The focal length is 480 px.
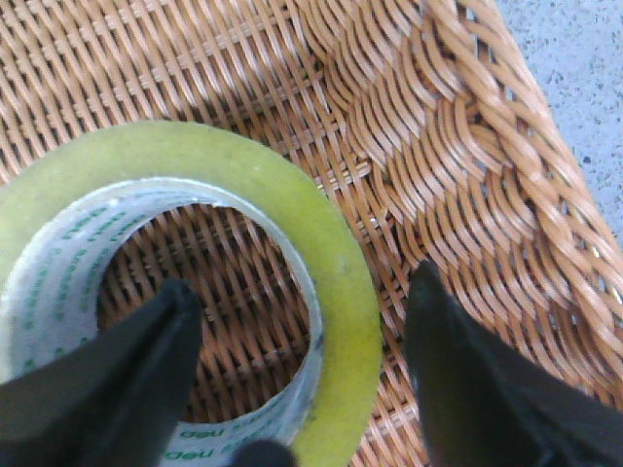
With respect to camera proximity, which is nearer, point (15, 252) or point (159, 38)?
point (15, 252)

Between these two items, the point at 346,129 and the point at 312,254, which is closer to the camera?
the point at 312,254

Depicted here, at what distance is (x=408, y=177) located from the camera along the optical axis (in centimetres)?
15.8

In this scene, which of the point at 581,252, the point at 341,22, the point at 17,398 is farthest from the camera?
the point at 341,22

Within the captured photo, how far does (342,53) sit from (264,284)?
8.6cm

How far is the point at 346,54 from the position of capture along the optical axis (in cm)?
16.2

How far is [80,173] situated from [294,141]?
7.7 centimetres

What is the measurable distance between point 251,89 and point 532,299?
121 millimetres

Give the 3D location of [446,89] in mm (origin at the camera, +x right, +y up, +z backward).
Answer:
(37, 34, -132)

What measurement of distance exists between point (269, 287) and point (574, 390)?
11.1cm

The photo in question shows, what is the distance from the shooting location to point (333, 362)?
4.79 inches

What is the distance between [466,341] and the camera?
9.1cm

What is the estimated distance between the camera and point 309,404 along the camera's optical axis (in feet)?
0.40

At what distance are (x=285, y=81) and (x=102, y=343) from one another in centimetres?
12.3

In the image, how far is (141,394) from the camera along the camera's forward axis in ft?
0.28

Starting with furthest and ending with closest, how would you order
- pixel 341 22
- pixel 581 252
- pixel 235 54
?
pixel 235 54, pixel 341 22, pixel 581 252

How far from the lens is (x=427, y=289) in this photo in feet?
0.37

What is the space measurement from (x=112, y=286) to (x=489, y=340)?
135mm

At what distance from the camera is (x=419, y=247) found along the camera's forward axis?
0.17 metres

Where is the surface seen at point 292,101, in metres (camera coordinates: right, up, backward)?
(-0.007, 0.041, -0.178)

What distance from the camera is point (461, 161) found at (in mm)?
136

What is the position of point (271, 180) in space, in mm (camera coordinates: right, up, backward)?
(-11, 8, -124)
